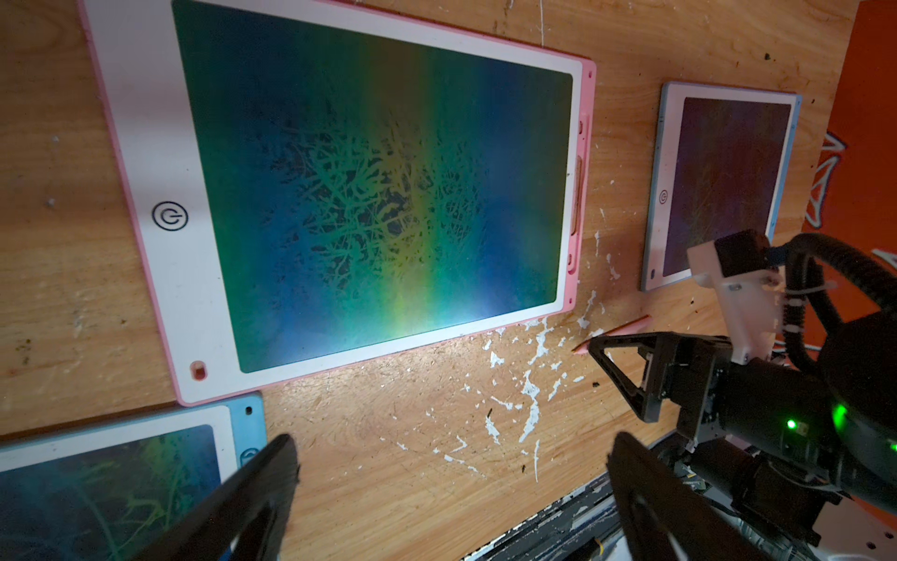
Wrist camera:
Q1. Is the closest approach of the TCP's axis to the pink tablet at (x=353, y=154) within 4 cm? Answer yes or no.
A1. no

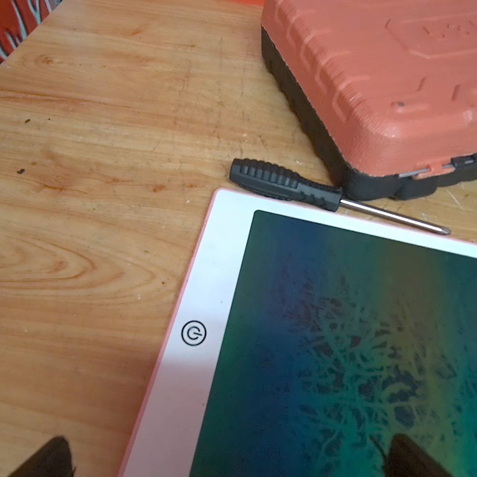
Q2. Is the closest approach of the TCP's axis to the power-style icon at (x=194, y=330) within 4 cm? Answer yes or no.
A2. yes

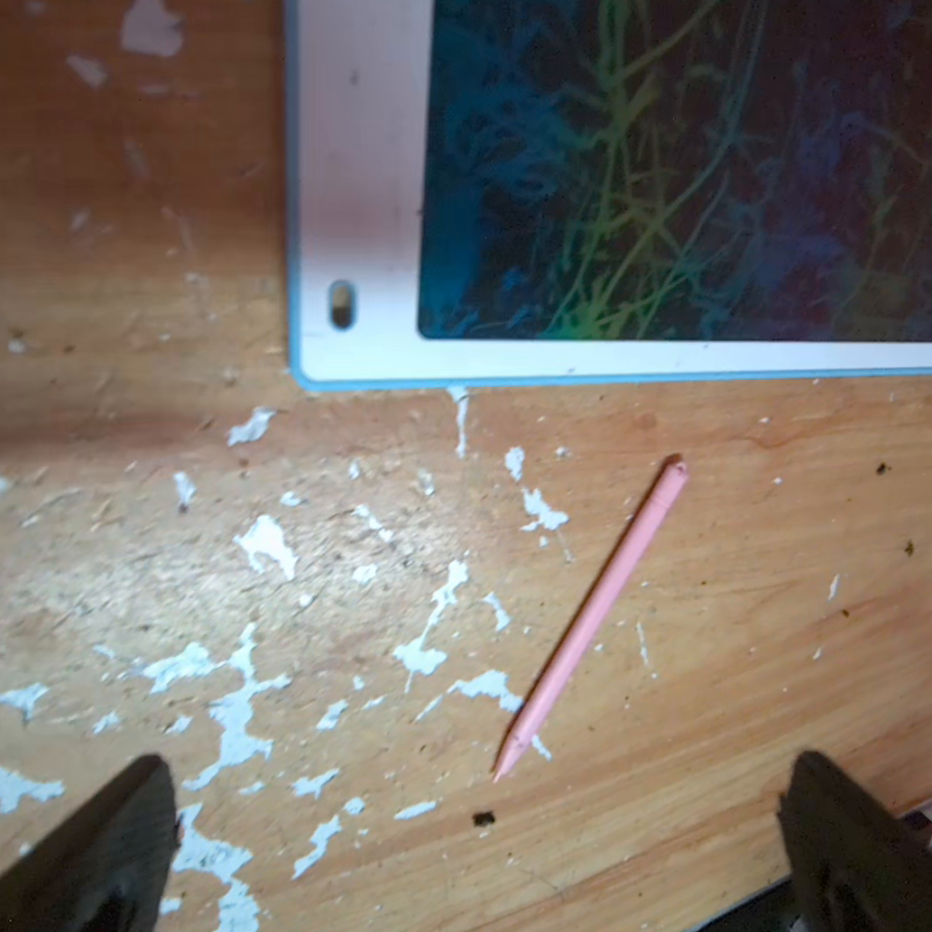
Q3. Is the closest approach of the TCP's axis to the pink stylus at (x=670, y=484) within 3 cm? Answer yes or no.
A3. no

